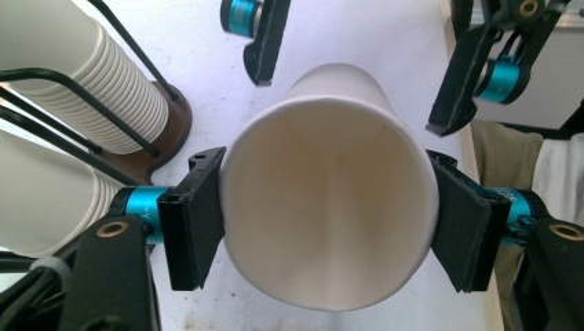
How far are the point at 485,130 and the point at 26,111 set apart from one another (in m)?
0.438

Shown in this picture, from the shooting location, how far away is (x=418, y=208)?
0.087 meters

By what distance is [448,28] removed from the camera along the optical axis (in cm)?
30.8

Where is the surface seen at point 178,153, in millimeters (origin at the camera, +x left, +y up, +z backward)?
(111, 12, -291)

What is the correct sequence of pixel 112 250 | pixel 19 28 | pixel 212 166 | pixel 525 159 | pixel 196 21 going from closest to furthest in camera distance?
pixel 112 250
pixel 212 166
pixel 19 28
pixel 525 159
pixel 196 21

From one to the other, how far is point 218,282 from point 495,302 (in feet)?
0.662

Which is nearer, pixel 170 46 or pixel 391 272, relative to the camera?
pixel 391 272

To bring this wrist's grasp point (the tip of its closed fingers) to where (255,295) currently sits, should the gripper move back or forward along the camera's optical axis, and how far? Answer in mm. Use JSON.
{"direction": "forward", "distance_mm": 115}

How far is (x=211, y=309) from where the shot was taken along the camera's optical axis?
0.229 meters

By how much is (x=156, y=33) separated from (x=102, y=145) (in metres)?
0.175

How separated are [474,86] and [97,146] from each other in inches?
12.26

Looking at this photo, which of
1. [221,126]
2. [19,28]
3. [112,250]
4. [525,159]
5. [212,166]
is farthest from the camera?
[525,159]

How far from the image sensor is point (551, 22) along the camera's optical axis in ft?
0.329

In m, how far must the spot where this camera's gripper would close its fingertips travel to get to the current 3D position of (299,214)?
0.020

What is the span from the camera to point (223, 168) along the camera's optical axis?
88 millimetres

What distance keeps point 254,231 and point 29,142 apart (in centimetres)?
17.6

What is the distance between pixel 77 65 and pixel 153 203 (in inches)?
7.10

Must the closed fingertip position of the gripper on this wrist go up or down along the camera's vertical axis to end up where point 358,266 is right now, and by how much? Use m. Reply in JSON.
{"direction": "down", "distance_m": 0.027}

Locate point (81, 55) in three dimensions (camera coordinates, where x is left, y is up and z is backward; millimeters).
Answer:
(143, 74, -201)

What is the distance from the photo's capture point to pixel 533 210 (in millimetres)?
76

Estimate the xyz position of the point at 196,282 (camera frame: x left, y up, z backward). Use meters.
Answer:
(0.025, -0.030, -0.077)

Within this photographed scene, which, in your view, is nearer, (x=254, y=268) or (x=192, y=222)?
(x=192, y=222)

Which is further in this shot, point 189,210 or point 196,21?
point 196,21

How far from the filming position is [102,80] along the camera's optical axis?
0.218 m

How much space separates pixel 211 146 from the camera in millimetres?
289

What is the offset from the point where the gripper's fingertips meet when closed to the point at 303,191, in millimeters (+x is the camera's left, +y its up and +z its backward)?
(4, -5, -28)

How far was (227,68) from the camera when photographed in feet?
1.075
